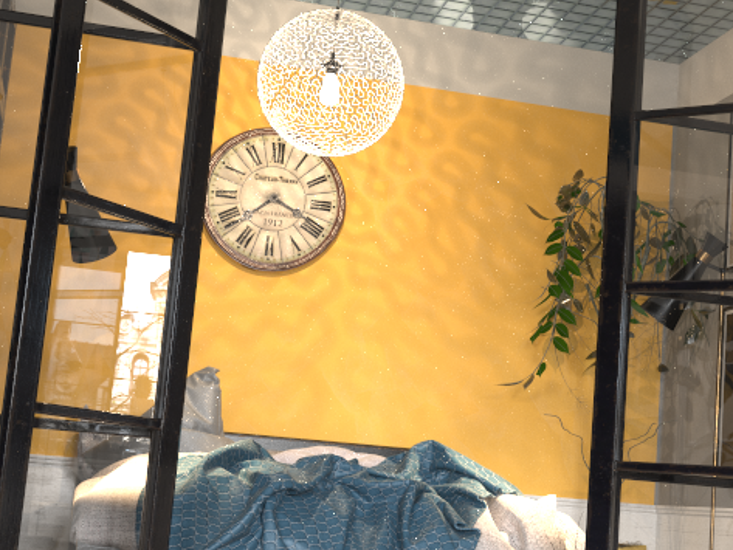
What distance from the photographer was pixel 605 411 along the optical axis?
13.7 ft

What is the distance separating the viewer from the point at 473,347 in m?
6.92

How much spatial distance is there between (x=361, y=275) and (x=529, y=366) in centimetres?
98

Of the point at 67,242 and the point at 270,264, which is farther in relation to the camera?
the point at 270,264

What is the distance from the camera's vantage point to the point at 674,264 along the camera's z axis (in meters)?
4.16

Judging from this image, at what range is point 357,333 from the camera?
681 cm

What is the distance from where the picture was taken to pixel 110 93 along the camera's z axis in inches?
147

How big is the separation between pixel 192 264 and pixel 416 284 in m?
3.02

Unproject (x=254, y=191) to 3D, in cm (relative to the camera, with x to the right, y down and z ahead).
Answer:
(-54, -41, 676)

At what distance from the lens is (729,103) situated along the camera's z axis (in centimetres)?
416

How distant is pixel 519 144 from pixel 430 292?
0.93 metres

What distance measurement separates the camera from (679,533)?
400cm

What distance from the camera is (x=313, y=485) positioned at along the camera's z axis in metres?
4.53

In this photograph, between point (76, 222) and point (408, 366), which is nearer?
point (76, 222)

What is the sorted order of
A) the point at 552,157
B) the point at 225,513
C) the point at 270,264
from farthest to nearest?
1. the point at 552,157
2. the point at 270,264
3. the point at 225,513

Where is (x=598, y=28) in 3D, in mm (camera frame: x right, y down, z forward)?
(1190, -1261, 6968)

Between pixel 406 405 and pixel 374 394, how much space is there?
0.17 meters

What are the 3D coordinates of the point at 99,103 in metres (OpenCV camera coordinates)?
(-0.71, -0.46, 3.69)

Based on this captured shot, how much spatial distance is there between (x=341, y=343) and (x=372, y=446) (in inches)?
21.2

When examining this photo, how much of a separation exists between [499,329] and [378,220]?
2.71ft

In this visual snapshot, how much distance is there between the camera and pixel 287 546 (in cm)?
434

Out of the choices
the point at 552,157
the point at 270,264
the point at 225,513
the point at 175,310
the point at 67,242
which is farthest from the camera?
the point at 552,157

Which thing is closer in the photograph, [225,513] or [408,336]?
[225,513]
